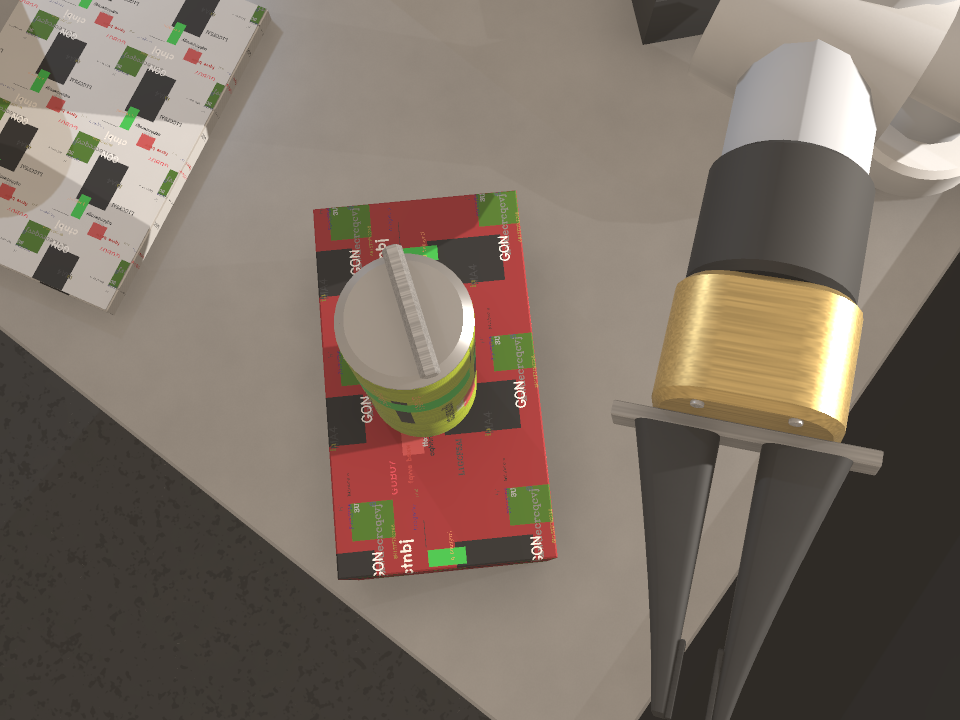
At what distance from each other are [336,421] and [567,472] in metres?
0.15

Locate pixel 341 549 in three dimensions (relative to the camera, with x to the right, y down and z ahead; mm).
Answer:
(-67, 92, 493)

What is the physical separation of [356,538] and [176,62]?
33.0cm

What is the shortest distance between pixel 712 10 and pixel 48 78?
0.41 metres

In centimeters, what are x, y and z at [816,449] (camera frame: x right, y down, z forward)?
(12.0, 3.2, 36.2)

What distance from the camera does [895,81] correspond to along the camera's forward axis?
39.1 centimetres

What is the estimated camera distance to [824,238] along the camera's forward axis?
1.201ft

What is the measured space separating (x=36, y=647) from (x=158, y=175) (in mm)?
913

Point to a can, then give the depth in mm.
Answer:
(391, 353), 376 mm

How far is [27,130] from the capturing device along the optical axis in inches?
24.49

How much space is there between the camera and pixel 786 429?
363 millimetres

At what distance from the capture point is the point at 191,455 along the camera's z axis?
591 millimetres

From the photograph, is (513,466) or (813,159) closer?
(813,159)

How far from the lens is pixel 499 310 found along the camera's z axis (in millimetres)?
518

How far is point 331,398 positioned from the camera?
0.51 m

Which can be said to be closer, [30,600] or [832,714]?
[832,714]

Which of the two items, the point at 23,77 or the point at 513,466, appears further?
the point at 23,77

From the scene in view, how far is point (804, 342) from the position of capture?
1.160ft
